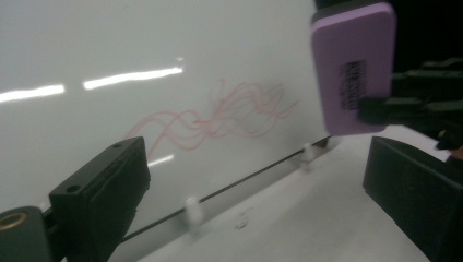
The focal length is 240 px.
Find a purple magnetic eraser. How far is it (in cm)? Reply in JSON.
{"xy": [354, 31], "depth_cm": 15.4}
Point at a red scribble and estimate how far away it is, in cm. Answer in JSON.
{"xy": [252, 102], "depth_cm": 25.9}
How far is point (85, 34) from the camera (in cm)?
16.9
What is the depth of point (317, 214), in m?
0.25
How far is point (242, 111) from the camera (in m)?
0.25
